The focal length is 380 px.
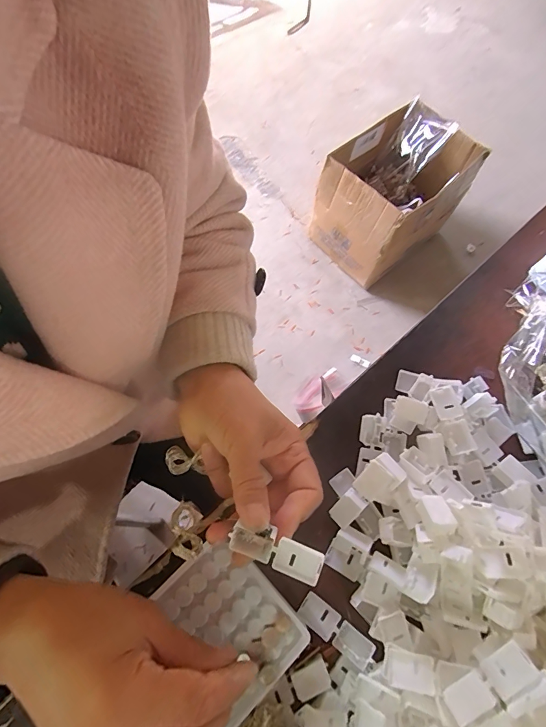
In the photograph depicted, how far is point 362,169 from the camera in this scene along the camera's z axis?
1.17 metres

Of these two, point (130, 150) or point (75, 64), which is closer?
point (75, 64)

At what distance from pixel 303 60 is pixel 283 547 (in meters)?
1.96

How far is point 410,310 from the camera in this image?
1.18 m

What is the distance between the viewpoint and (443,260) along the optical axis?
1.24 metres

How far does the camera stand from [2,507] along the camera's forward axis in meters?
0.35

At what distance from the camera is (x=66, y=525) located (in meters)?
0.37

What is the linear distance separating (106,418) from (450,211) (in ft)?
3.97

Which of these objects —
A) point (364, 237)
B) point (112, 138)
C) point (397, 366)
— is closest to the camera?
point (112, 138)

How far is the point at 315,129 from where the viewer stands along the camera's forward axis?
145.1cm

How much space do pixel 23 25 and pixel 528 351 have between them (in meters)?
0.40

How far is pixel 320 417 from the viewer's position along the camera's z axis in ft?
1.08

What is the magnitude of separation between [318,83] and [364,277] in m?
0.97

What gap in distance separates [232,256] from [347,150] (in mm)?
965

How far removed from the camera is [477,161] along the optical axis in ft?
3.44

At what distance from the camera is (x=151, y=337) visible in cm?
25.6

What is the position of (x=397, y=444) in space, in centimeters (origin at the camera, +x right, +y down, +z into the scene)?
(10.8, 7.0, 33.0)

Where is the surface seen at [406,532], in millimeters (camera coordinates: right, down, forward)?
(100, 126, 283)

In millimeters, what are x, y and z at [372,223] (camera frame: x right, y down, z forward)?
(262, -370, 1001)

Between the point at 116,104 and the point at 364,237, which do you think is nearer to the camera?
the point at 116,104

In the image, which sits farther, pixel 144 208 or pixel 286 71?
pixel 286 71

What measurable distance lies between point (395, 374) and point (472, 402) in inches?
2.63

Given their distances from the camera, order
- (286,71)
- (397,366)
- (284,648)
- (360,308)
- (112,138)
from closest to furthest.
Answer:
(112,138), (284,648), (397,366), (360,308), (286,71)
